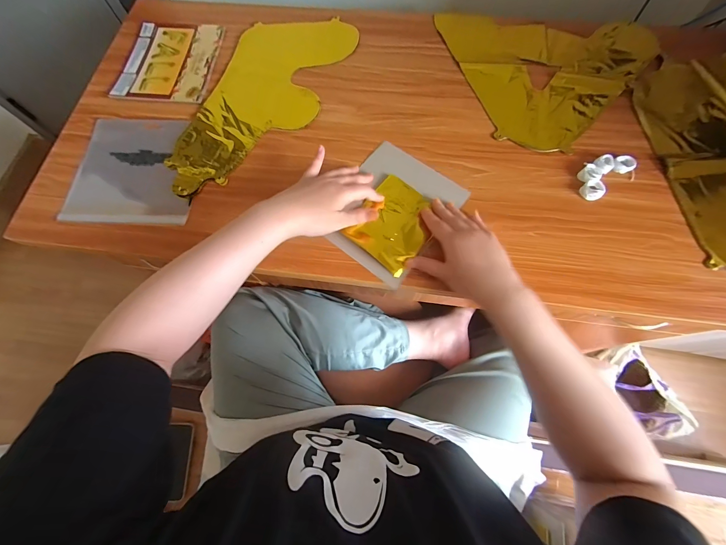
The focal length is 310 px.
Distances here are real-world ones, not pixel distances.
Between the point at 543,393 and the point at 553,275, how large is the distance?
6.56 inches

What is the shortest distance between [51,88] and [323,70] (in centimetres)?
148.8

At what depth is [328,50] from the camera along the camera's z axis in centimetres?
56.0

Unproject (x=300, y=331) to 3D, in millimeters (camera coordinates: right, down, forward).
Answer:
(-116, 109, 566)

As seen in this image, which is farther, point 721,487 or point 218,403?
point 721,487

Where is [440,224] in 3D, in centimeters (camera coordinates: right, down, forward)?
(10.5, -6.6, 41.6)

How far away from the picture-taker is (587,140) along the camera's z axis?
0.484 m

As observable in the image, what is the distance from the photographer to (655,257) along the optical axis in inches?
16.30

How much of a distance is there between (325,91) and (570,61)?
16.78 inches

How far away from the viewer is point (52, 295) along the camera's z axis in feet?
4.331

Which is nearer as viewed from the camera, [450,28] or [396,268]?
[396,268]

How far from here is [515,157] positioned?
0.477 m

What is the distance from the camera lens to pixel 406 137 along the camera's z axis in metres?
0.500

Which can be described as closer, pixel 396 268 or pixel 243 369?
pixel 396 268

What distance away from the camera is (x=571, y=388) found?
1.076 ft

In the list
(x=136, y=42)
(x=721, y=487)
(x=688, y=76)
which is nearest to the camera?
(x=688, y=76)

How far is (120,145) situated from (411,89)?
506 millimetres

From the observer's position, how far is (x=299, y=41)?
1.833ft

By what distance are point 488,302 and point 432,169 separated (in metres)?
0.238

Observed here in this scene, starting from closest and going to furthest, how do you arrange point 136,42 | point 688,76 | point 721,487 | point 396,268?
point 396,268 → point 688,76 → point 136,42 → point 721,487

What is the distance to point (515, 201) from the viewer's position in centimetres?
45.2

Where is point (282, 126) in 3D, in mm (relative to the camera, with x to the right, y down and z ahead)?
(-132, -241, 504)

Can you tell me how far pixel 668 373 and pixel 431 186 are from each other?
133.1 cm
